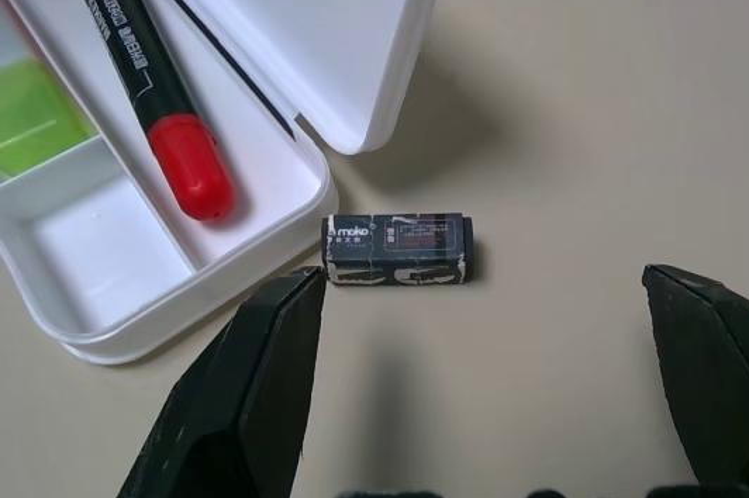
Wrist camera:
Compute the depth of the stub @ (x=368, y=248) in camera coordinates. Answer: 6.0 in
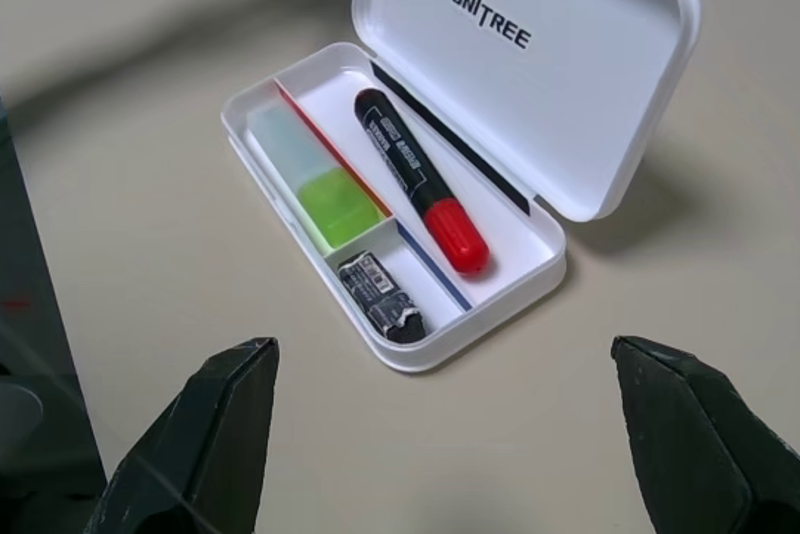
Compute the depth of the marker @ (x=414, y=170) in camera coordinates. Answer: 10.0 in
